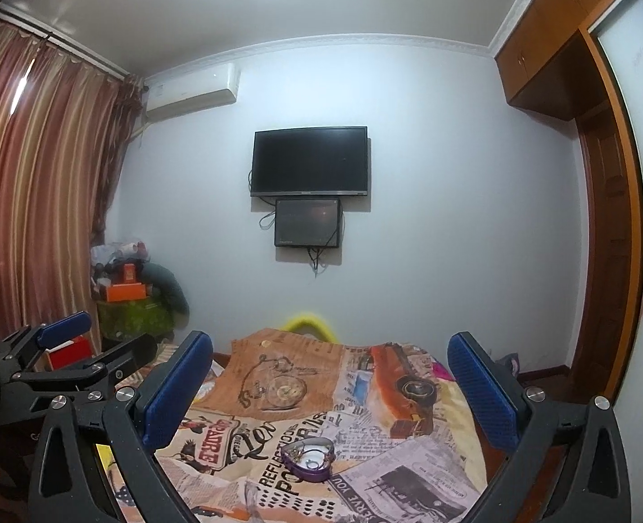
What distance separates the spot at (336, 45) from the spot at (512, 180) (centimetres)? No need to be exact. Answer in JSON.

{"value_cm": 158}

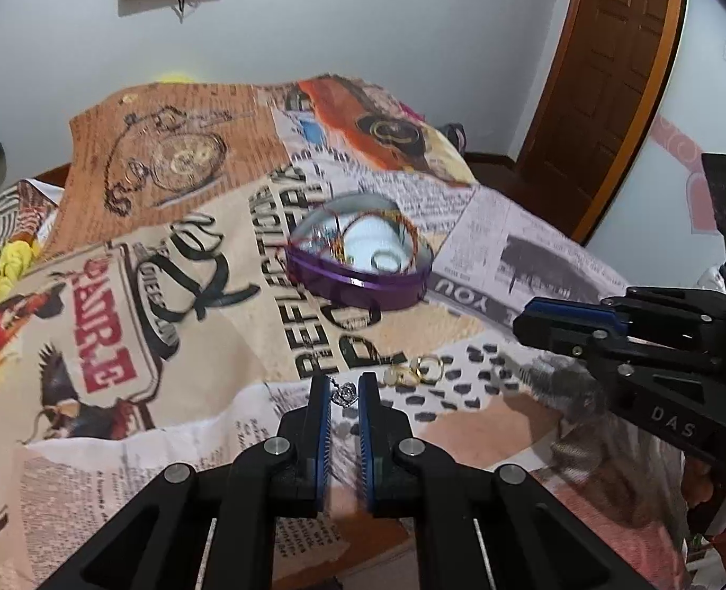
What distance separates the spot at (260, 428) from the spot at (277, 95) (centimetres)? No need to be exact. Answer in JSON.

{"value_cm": 77}

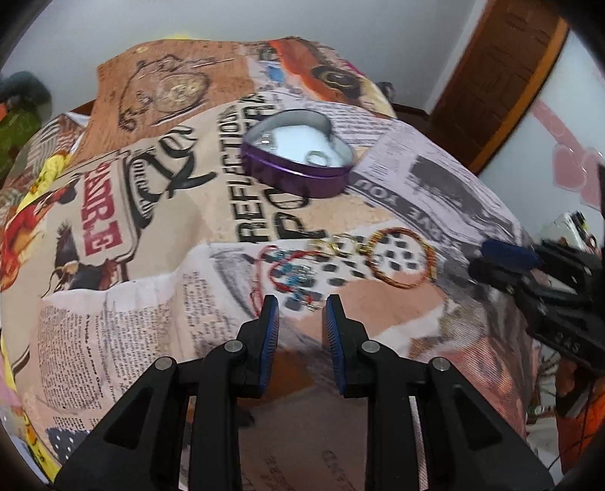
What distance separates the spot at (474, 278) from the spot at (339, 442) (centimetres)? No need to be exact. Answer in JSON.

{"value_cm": 14}

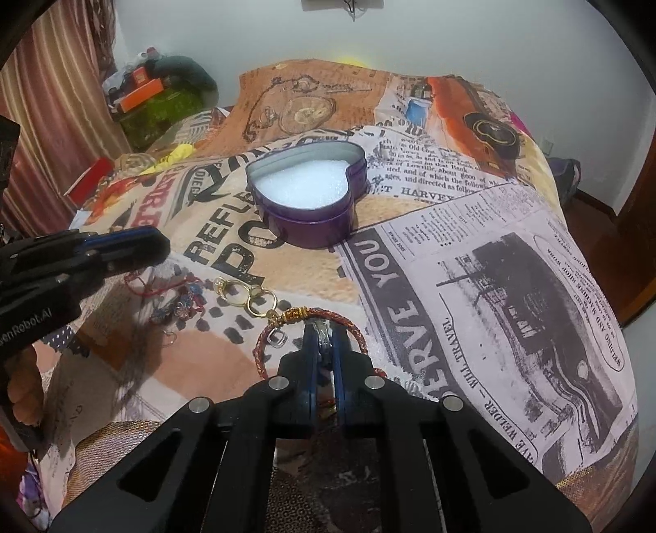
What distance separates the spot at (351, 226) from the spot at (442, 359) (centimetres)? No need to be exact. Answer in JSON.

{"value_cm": 11}

